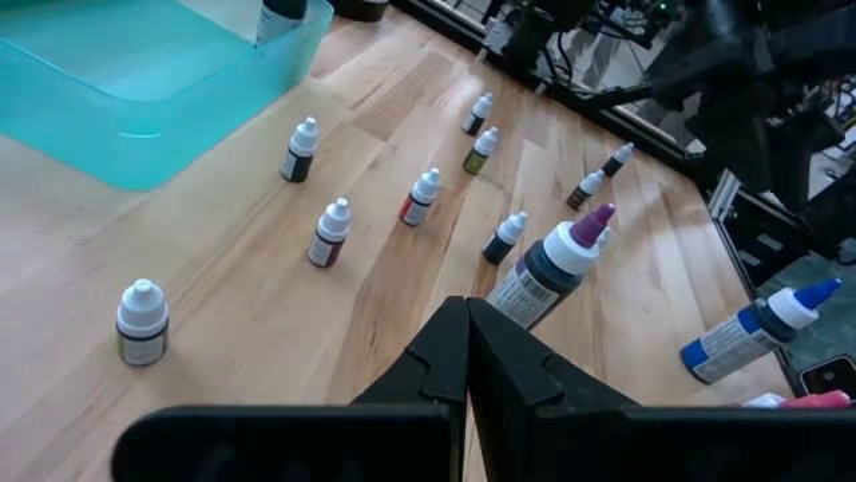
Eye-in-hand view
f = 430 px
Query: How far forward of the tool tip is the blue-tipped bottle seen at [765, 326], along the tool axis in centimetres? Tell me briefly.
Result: I'd say 17.8 cm.
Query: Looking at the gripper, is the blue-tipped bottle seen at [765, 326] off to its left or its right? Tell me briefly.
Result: Right for the blue-tipped bottle seen at [765, 326].
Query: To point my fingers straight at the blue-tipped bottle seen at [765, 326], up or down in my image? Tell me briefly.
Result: Down, in the image.
